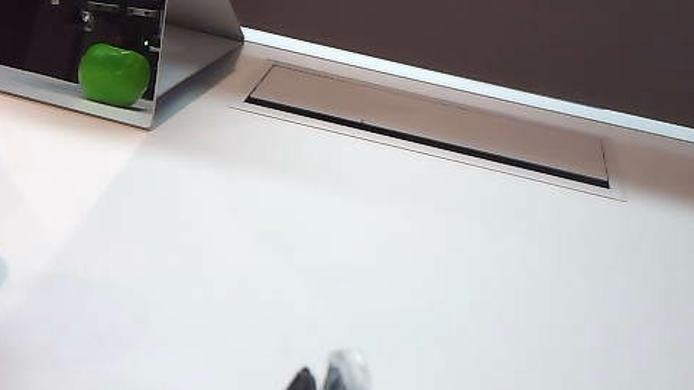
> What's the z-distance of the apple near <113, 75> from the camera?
583 millimeters, roughly.
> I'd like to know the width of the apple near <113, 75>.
Around 65 millimeters across.
